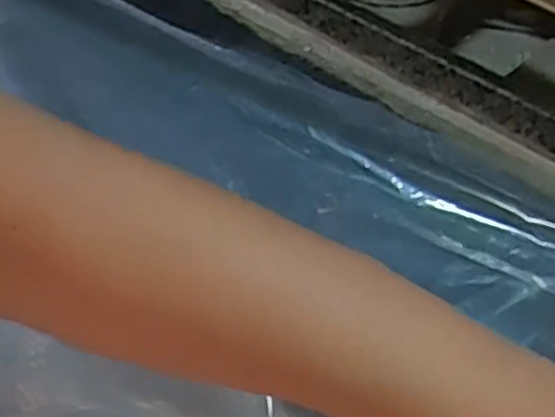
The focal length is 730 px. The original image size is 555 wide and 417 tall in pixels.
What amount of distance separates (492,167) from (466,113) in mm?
55

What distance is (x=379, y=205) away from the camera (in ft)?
1.33

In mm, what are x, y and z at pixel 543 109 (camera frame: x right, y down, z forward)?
(160, -59, 446)

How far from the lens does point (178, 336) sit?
9.73 inches

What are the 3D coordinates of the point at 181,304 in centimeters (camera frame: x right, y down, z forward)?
(-3.1, 3.1, 23.6)

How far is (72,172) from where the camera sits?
24.4 centimetres

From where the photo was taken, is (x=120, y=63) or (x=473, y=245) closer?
(x=473, y=245)

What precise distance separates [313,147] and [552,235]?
0.463 ft

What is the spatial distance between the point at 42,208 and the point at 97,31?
241 millimetres

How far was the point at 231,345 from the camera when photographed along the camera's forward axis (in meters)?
0.24

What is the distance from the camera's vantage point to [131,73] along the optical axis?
0.45 meters

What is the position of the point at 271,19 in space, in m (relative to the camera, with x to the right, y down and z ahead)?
(-0.004, -0.137, 0.540)

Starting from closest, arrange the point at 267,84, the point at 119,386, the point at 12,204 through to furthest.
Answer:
the point at 12,204 → the point at 119,386 → the point at 267,84

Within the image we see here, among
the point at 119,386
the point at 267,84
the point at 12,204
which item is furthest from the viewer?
the point at 267,84

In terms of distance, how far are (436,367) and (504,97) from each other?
276mm

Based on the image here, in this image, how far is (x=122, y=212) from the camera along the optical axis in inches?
9.51

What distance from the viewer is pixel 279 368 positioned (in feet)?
0.77

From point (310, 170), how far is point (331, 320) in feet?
0.66

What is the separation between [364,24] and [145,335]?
12.34 inches

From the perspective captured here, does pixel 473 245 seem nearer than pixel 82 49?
Yes

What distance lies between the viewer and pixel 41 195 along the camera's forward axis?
0.24m

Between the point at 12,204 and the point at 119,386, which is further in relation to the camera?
the point at 119,386

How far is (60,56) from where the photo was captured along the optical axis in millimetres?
466
